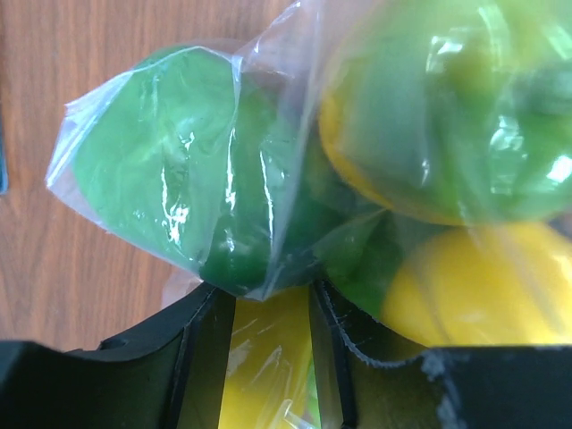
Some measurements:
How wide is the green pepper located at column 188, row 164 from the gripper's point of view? 0.090 metres
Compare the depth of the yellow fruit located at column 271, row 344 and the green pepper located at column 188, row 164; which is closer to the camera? the green pepper
